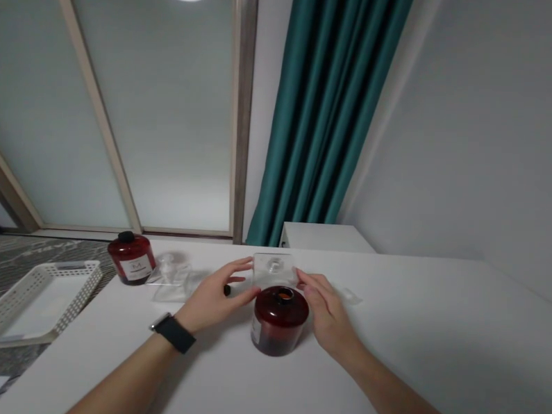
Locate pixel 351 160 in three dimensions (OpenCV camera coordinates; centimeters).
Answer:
(36.6, -30.7, 115.3)

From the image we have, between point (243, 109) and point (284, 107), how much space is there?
0.768 ft

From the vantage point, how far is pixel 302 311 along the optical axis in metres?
0.303

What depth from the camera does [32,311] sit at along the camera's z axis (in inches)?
20.65

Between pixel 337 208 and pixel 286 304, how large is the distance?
3.633 feet

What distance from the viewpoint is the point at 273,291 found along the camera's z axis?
298mm

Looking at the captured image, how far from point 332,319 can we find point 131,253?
36.9 cm

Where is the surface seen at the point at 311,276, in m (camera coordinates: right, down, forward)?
(0.055, 0.151, 0.367)

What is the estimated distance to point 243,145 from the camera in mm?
1183

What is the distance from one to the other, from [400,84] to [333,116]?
38.9 cm

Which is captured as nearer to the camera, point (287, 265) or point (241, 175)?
point (287, 265)

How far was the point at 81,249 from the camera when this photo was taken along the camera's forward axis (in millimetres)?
772

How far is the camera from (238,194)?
140.4 centimetres

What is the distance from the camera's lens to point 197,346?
1.045ft

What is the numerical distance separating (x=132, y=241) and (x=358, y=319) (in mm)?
469

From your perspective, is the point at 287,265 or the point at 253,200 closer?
the point at 287,265

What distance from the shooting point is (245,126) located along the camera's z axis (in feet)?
3.688

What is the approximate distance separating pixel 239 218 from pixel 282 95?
978mm

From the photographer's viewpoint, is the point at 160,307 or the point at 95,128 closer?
the point at 160,307

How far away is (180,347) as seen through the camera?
0.890ft

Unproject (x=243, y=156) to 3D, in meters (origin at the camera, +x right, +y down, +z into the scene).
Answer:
(-0.190, -0.386, 1.227)
